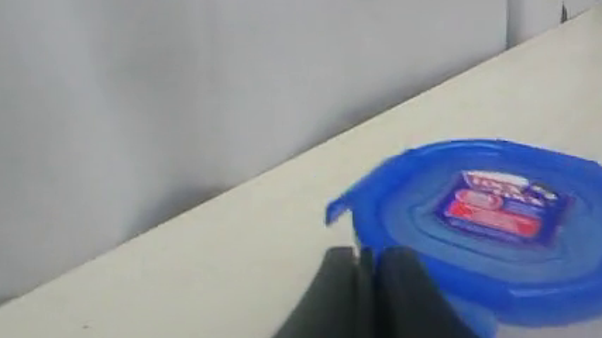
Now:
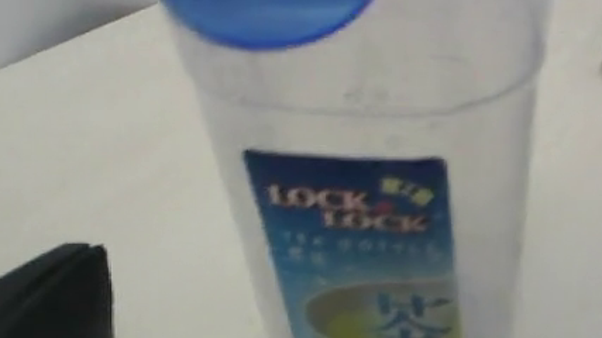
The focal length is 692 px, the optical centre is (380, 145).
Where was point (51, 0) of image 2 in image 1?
[156, 191]
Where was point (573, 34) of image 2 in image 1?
hidden
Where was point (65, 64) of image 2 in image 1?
[167, 248]
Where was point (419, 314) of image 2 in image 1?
out of view
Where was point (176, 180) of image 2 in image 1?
out of view
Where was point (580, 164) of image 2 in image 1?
out of view
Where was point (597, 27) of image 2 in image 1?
out of view
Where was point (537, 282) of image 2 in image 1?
out of view
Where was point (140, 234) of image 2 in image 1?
out of view
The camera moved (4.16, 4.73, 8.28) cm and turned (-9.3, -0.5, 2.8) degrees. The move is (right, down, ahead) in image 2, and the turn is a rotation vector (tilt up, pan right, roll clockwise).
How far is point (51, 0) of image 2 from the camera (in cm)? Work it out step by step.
Same point in image 1: (156, 191)
Lens distortion: small
Without the rotation = (156, 191) rotated by (9.3, 0.5, -2.8) degrees = (162, 89)
Shift in x = 162 - 51 = 111 px
Pixels from centre = 162 - 380 = -218 px
Depth = (focal length * move right - pixels from centre * move ahead) / shift = (692 * 4.16 - (-218) * 8.28) / 111 = (2878.72 - (-1805.04)) / 111 = 4683.76 / 111 = 42.2 cm
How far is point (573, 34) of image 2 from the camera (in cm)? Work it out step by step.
Same point in image 1: hidden, so can't triangulate
Depth: about 39.8 cm
